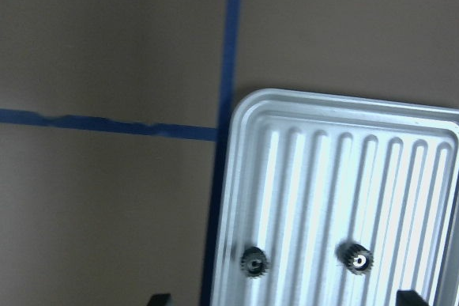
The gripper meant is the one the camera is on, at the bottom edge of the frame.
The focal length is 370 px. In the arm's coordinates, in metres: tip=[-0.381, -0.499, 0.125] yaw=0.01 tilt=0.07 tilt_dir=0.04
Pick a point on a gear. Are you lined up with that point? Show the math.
Gear: at (253, 262)
Where the gripper would land: (259, 228)
Gap right in the image ~ -0.004 m
Gap up in the image ~ -0.026 m
Image right, in the arm's axes = (cos(yaw), sin(yaw)) = (cos(0.01), sin(0.01)) = (1.000, 0.010)
Image up, in the arm's axes = (-sin(yaw), cos(yaw)) = (-0.010, 1.000)
Move = gap right * image right + gap up * image up = -0.004 * (1.000, 0.010) + (-0.026) * (-0.010, 1.000) = (-0.004, -0.026) m
Target = tip + move = (-0.381, -0.499) + (-0.004, -0.026) = (-0.385, -0.525) m
Length of the move = sqrt((-0.004)**2 + (-0.026)**2) = 0.026 m
Lined up (within 0.02 m)? 0.026 >= 0.02, so no
